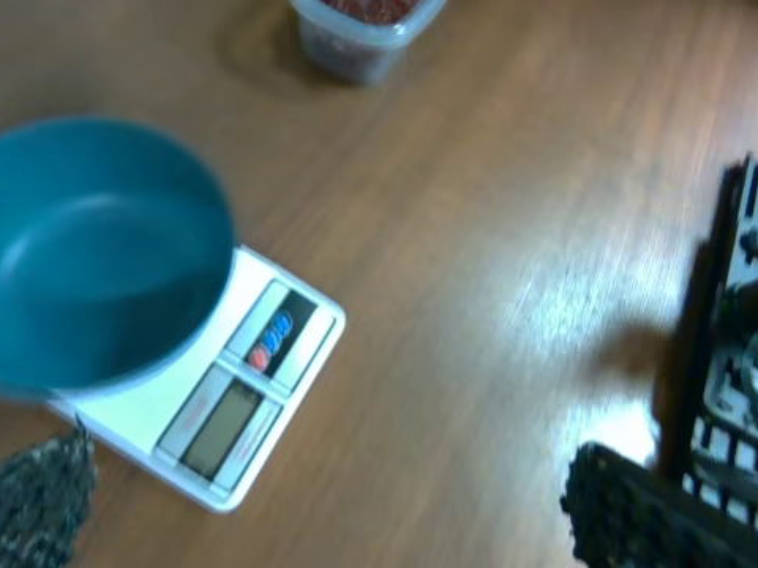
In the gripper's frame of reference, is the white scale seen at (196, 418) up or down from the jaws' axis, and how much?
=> Move 5.7 in down.
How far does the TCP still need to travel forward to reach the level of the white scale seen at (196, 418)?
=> Close to 7.1 in.
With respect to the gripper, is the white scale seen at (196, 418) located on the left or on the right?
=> For the white scale seen at (196, 418), it's left.
